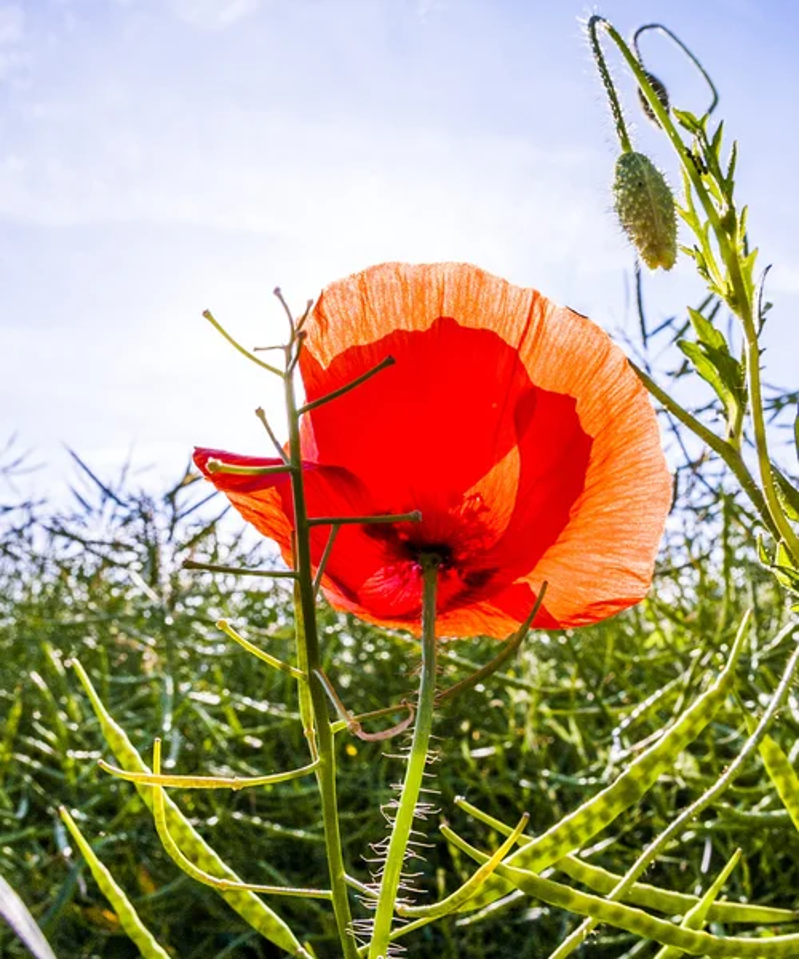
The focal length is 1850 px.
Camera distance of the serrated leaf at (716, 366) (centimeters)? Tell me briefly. The distance from the camera to the serrated leaf at (716, 366) is 30.4 cm.
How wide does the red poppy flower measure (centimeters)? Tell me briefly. The real width of the red poppy flower is roughly 6.8 cm.
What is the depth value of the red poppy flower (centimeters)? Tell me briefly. Seen from the camera, the red poppy flower lies at a depth of 31.9 cm.
